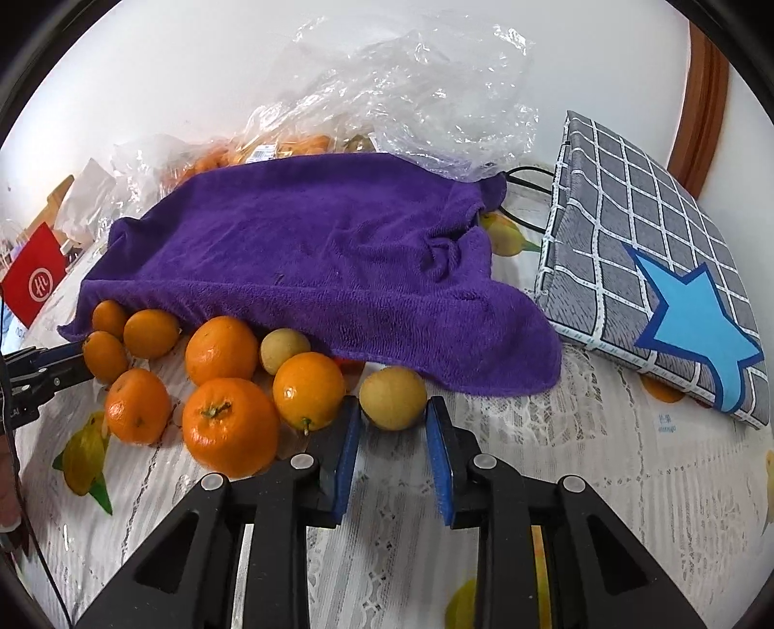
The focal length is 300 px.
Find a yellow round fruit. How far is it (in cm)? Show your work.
Location: (393, 397)
Edges: (359, 398), (427, 398)
Span in the image = 427 - 359 = 68 px
Actual span ≈ 2.6 cm
Distance = focal length × actual span / span in the image = 300 × 2.6 / 68 = 11.5 cm
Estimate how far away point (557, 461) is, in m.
0.106
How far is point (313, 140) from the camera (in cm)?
32.1
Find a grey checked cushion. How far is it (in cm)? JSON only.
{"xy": [644, 252], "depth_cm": 17.1}
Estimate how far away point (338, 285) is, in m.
0.172
